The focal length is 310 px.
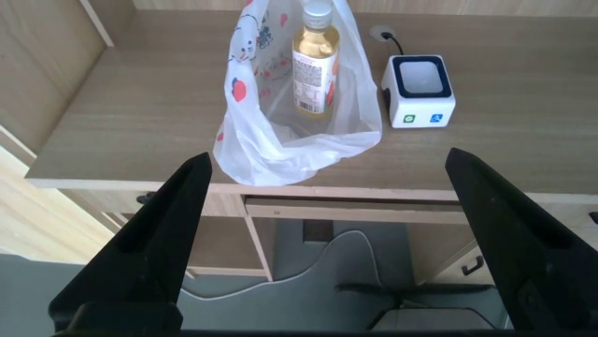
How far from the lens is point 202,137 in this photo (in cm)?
51.6

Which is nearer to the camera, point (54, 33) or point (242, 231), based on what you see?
point (54, 33)

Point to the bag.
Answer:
[279,140]

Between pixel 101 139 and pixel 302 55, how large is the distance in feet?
1.165

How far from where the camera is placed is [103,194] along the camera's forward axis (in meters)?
0.536

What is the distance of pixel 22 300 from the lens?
1.091 m

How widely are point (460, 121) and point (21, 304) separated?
1436 mm

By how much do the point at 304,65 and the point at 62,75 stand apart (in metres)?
0.447

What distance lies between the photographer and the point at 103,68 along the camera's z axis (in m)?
0.613

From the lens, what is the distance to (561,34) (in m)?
0.678

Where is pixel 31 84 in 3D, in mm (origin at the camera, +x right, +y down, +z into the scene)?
(-432, -154, 508)

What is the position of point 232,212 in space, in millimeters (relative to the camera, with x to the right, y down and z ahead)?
(-121, 65, 584)

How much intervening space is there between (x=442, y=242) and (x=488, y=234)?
859 millimetres

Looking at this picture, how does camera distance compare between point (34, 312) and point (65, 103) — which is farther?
point (34, 312)

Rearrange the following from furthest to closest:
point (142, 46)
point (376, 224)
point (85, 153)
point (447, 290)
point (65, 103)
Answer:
point (376, 224)
point (447, 290)
point (142, 46)
point (65, 103)
point (85, 153)

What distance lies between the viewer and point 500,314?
1.040m

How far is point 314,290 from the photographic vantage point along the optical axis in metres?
1.058

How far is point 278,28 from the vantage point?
21.53 inches
